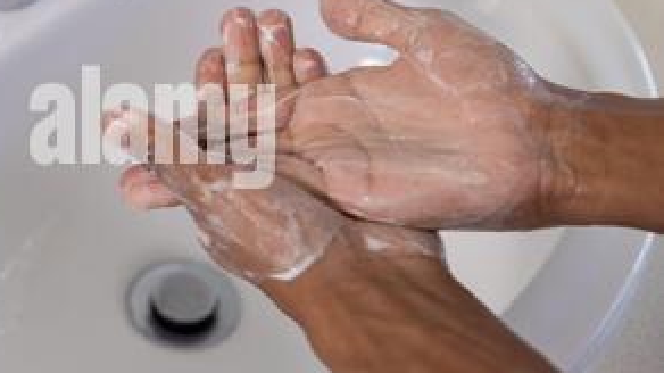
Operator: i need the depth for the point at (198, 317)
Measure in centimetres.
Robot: 99.1 centimetres
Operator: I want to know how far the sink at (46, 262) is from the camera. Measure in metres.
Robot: 1.004 metres
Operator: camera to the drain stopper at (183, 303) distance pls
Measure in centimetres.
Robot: 99.9 centimetres
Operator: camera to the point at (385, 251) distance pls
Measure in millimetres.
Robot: 870 millimetres
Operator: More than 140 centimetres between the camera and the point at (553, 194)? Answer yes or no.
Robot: no
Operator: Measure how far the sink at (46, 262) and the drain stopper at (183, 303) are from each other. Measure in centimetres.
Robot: 7.8 centimetres
